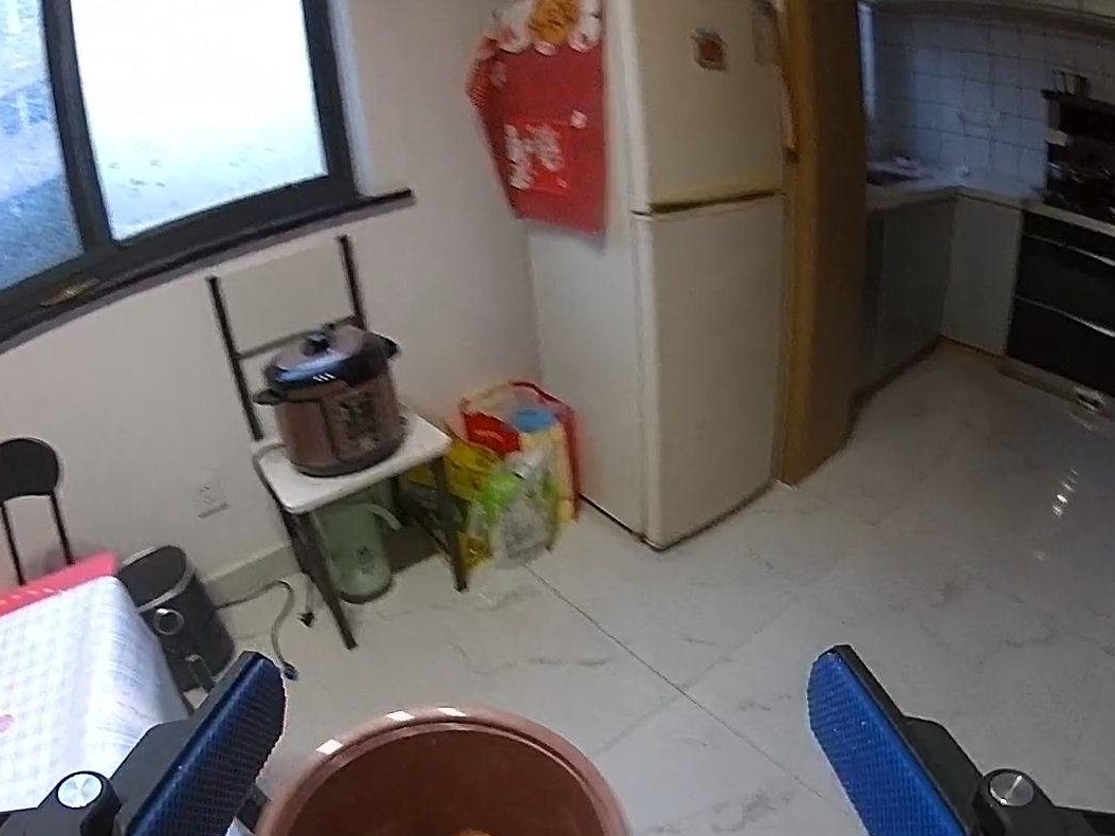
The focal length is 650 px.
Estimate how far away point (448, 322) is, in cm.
174.9
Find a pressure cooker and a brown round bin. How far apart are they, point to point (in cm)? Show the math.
Pressure cooker: at (329, 391), depth ≈ 121.6 cm
Brown round bin: at (370, 820), depth ≈ 46.9 cm
Difference across the image ≈ 51.6 cm
Depth difference = 121.6 − 46.9 = 74.7 cm
Distance = √(difference across the image² + depth difference²) = √(51.6² + 74.7²) = 90.8 cm
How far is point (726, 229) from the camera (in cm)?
134.9
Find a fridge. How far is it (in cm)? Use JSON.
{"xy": [658, 314], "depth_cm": 134.1}
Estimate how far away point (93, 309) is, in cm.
118.4
